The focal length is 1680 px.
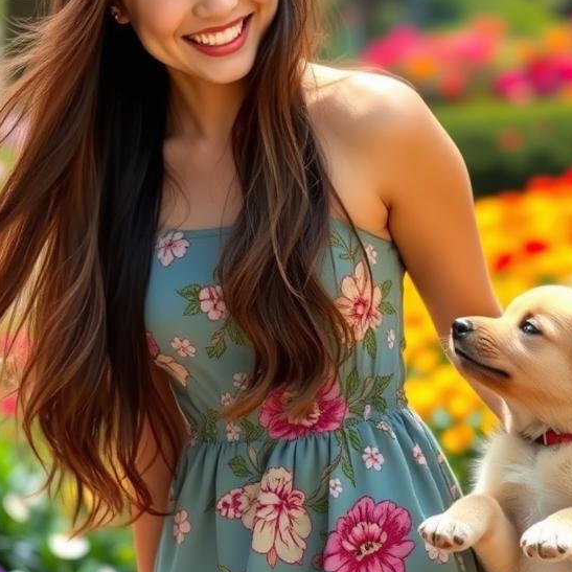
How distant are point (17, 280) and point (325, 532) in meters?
0.73

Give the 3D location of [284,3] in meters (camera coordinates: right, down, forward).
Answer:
(0.00, -0.47, 2.77)

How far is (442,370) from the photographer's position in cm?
490

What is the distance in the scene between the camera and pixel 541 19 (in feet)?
55.6

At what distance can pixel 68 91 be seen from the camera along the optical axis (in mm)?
2878

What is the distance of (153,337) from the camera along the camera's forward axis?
2.79 meters

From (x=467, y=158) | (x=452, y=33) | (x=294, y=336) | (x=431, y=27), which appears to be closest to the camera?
(x=294, y=336)

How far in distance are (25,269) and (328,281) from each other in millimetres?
592

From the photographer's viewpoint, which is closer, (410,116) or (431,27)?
(410,116)

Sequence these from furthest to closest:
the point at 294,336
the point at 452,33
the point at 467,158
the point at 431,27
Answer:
the point at 431,27
the point at 452,33
the point at 467,158
the point at 294,336

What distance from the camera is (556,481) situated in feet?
8.62

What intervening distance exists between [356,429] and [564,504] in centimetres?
36

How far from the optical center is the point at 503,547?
8.75 ft

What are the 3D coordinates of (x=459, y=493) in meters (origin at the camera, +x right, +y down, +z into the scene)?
(0.29, 0.35, 2.81)

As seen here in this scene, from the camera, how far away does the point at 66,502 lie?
474 cm

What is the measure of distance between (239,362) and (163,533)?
36 cm

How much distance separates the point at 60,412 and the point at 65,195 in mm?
372

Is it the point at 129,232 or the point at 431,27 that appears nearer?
the point at 129,232

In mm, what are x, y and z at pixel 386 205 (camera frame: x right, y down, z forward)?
(165, -133, 2771)

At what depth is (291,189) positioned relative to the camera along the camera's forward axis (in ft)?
8.74

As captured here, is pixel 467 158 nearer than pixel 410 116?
No

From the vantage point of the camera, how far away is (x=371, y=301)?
2.73 meters

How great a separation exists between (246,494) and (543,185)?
4.58m
